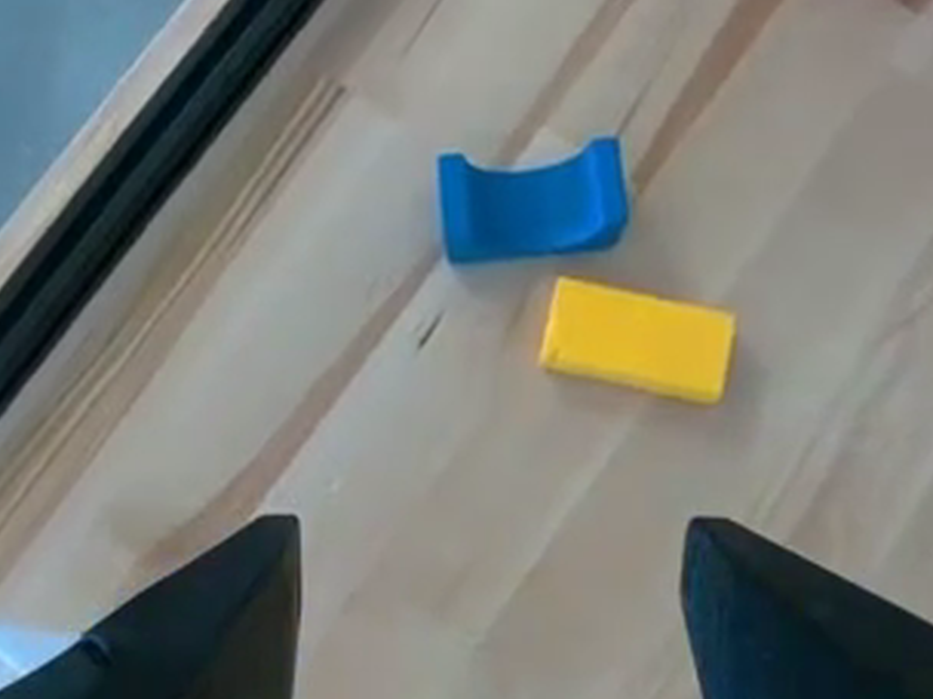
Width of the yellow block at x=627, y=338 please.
3.1 centimetres
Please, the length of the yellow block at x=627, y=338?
6.2 centimetres
